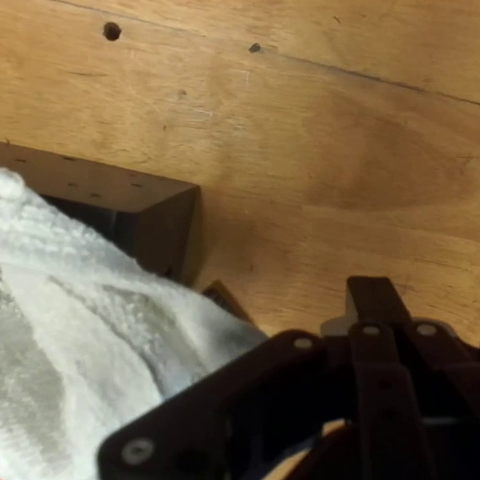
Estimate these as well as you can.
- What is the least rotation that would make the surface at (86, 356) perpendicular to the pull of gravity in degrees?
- approximately 9°
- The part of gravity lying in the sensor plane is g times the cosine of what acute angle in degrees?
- approximately 79°
